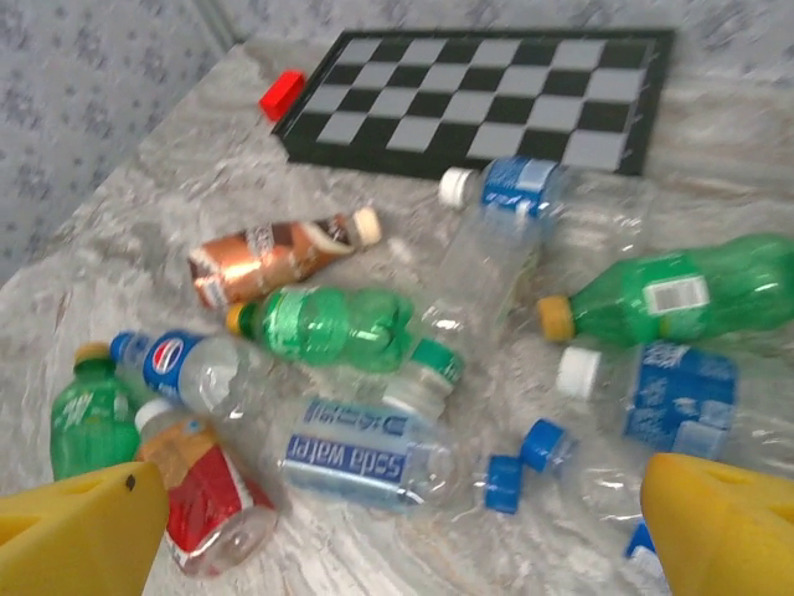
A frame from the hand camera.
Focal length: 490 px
If my eyes are on the white bottle cap at pixel (579, 363) and I'm where the camera is, should I glance left or right to spot the green bottle at pixel (92, 422)?

left

Panning a tight window horizontally from the green bottle at pixel (92, 422) toward the white bottle cap at pixel (579, 363): is that a pan to the right or left?

right

